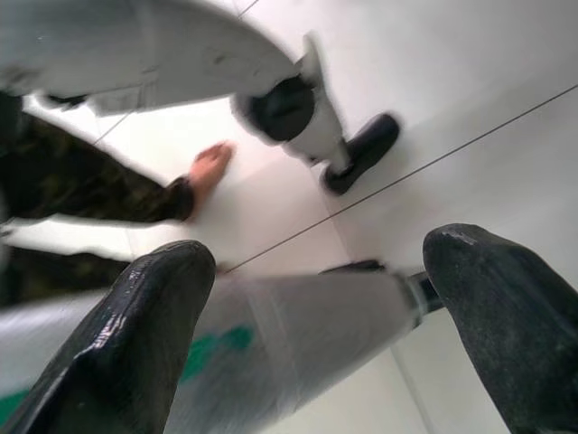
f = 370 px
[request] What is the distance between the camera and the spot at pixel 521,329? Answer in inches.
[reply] ~2.5 in
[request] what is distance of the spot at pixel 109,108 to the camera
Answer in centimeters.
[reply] ~27.6 cm
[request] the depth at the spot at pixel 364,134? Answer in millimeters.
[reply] ~650 mm
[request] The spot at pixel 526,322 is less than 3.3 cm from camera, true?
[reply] no
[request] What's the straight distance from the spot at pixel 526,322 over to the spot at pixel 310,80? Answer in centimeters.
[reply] ~34.4 cm
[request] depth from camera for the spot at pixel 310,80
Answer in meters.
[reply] ~0.371 m
